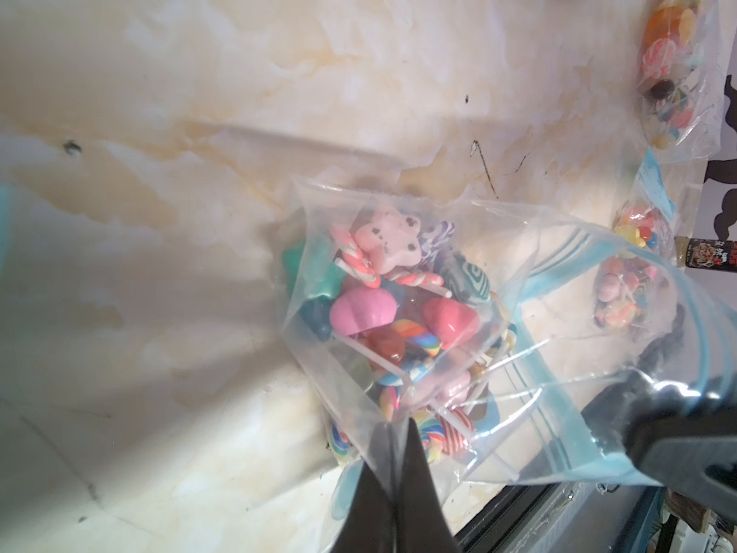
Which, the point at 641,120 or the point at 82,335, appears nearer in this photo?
the point at 82,335

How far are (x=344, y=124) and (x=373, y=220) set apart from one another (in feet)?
0.111

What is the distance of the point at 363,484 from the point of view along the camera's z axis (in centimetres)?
7.1

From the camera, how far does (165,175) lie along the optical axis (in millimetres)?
85

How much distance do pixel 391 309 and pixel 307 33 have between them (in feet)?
0.278

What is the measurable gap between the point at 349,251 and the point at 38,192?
0.238 ft

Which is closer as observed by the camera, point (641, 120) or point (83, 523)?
point (83, 523)

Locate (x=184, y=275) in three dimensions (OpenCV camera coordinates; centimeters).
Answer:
(-5.2, 0.0, 9.3)

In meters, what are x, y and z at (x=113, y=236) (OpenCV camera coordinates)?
(-0.064, -0.010, 0.082)

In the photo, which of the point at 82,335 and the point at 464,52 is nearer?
the point at 82,335

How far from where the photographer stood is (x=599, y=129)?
0.694 ft

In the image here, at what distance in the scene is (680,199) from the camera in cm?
37.0

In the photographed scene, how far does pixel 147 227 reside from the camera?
86 mm

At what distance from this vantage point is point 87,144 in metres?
0.076

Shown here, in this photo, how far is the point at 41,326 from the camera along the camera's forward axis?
7.9 cm

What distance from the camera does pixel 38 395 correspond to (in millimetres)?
82

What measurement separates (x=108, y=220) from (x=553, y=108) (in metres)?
0.215
